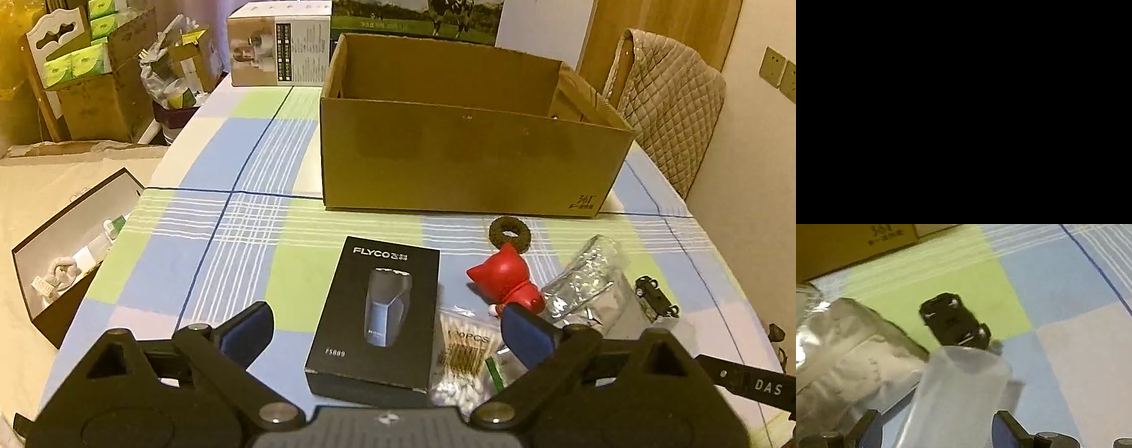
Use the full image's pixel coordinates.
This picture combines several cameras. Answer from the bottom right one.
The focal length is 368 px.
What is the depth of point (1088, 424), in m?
0.20
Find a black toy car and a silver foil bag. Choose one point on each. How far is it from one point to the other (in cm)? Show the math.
Black toy car: pixel (955, 320), depth ≈ 26.0 cm
Silver foil bag: pixel (820, 374), depth ≈ 22.2 cm
Gap across the image ≈ 9.3 cm
Depth gap = 26.0 - 22.2 = 3.8 cm
Straight-line distance = √(gap across the image² + depth gap²) = √(9.3² + 3.8²) = 10.0 cm
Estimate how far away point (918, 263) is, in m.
0.35
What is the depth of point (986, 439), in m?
0.21
